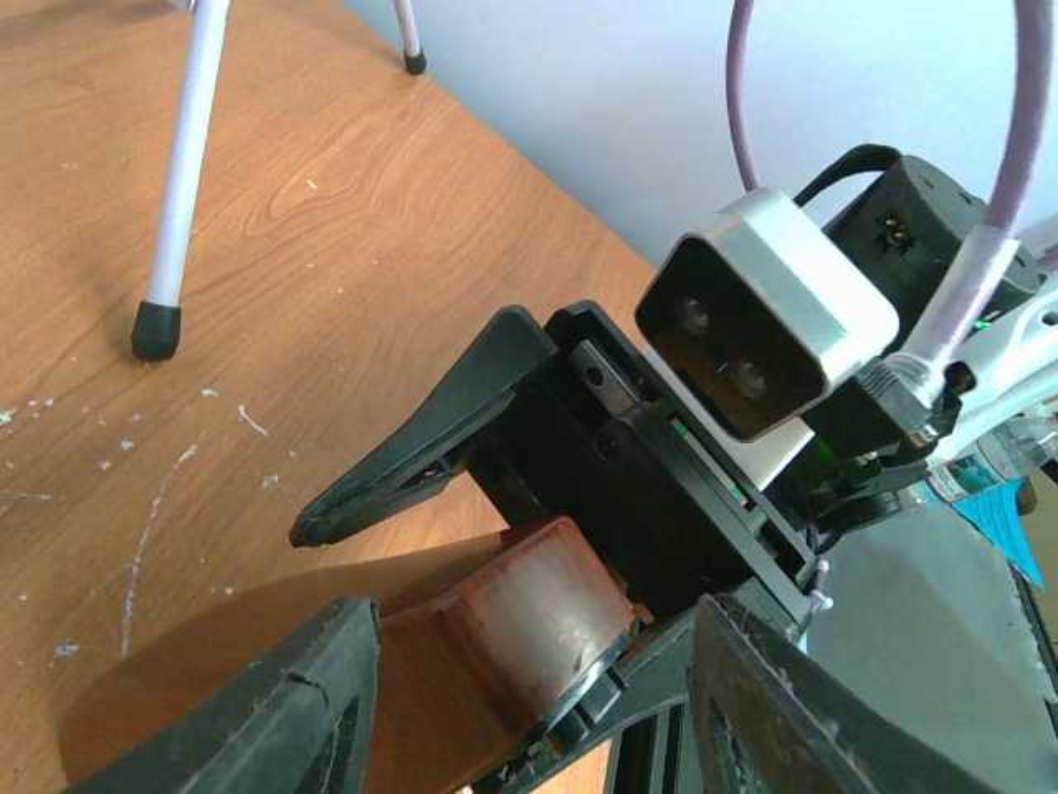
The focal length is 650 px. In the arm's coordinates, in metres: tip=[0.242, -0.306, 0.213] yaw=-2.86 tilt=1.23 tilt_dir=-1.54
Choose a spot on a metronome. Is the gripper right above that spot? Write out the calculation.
Metronome: pixel (538, 609)
Where the gripper would land: (489, 659)
Offset right in the picture ≈ 0.008 m
Offset up in the picture ≈ 0.009 m
Picture right, in the arm's axes = (cos(yaw), sin(yaw)) = (cos(-2.86), sin(-2.86)) = (-0.961, -0.278)
Picture up, in the arm's axes = (-sin(yaw), cos(yaw)) = (0.278, -0.961)
Move = offset right * picture right + offset up * picture up = 0.008 * (-0.961, -0.278) + 0.009 * (0.278, -0.961) = (-0.005, -0.011) m
New position = tip + move = (0.242, -0.306) + (-0.005, -0.011) = (0.237, -0.317) m
Length of the move = sqrt((-0.005)^2 + (-0.011)^2) = 0.012 m
Lined up (within 0.02 m)? 0.012 < 0.02, so yes
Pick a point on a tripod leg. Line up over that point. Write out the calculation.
Tripod leg: pixel (179, 182)
Where the gripper would land: (489, 659)
Offset right in the picture ≈ -0.097 m
Offset up in the picture ≈ 0.219 m
Picture right, in the arm's axes = (cos(yaw), sin(yaw)) = (cos(-2.86), sin(-2.86)) = (-0.961, -0.278)
Picture up, in the arm's axes = (-sin(yaw), cos(yaw)) = (0.278, -0.961)
Move = offset right * picture right + offset up * picture up = -0.097 * (-0.961, -0.278) + 0.219 * (0.278, -0.961) = (0.154, -0.183) m
New position = tip + move = (0.242, -0.306) + (0.154, -0.183) = (0.396, -0.489) m
Length of the move = sqrt(0.154^2 + (-0.183)^2) = 0.239 m
Lined up before the move (within 0.02 m)? 0.239 >= 0.02, so no
